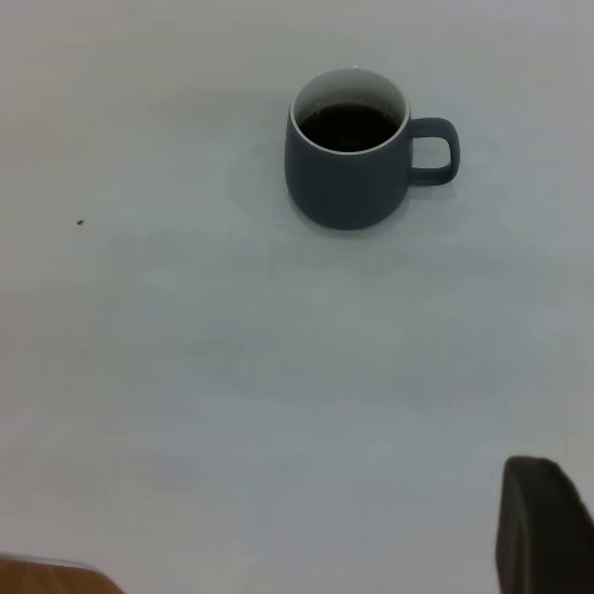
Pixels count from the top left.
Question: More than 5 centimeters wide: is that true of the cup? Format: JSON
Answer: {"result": true}

